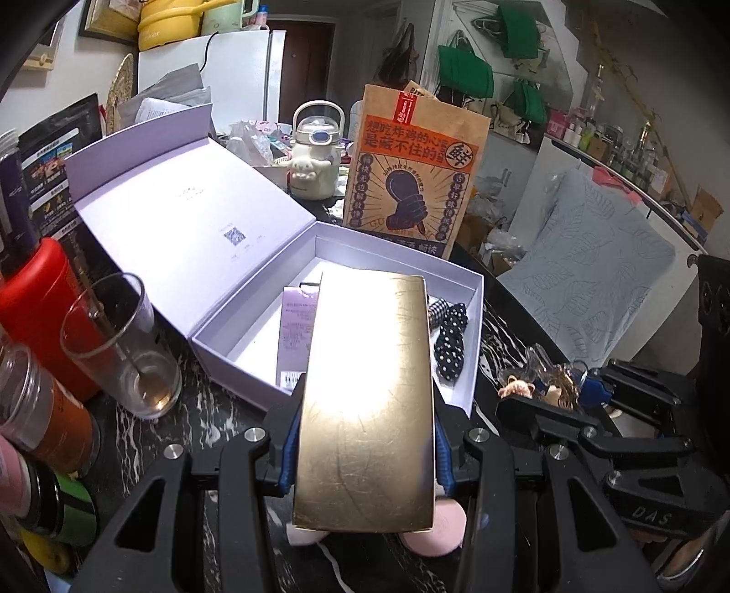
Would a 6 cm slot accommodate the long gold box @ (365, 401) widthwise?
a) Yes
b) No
a)
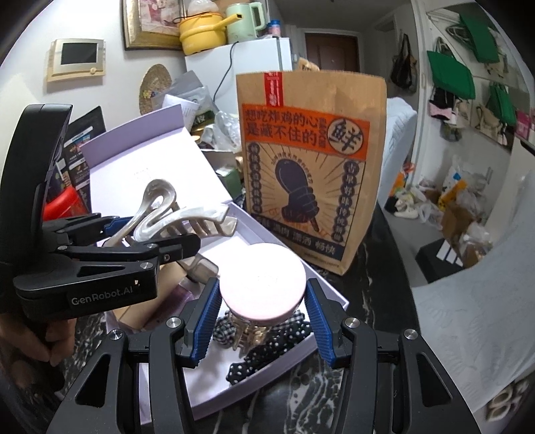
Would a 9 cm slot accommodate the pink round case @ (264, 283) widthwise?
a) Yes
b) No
a)
